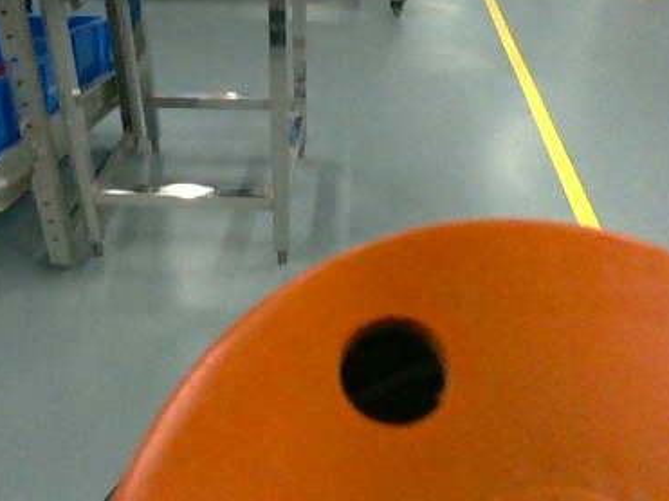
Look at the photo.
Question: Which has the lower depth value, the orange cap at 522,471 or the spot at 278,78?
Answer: the orange cap at 522,471

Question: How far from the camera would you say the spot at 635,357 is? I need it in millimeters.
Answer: 75 mm

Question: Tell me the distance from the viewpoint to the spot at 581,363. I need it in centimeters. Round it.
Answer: 7 cm

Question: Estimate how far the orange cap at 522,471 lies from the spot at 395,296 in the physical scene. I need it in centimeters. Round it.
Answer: 2 cm

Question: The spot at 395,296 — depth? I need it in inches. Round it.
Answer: 3 in

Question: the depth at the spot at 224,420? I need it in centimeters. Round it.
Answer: 7 cm

